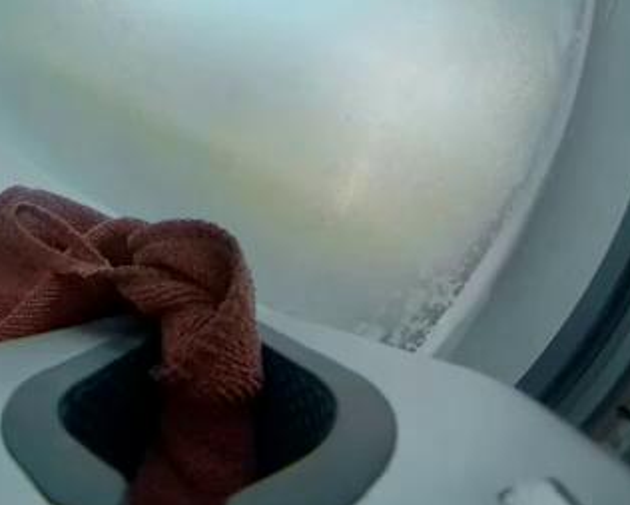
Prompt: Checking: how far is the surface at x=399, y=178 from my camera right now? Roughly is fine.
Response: about 12 centimeters

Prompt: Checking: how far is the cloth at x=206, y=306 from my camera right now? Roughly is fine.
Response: about 8 centimeters

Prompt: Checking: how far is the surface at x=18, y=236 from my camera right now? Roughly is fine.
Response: about 7 centimeters

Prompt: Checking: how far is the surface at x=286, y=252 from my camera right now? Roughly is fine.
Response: about 12 centimeters

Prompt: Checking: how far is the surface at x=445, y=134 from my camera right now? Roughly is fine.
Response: about 11 centimeters

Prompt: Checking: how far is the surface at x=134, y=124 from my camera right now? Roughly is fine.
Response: about 9 centimeters

